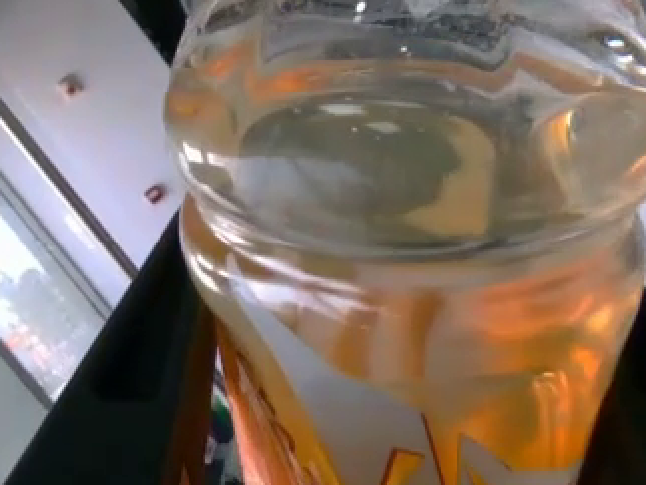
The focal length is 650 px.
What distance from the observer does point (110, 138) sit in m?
3.28

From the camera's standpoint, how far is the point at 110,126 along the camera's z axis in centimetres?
326.8

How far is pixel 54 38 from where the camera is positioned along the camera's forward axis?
10.429 feet

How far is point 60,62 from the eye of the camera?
3193mm
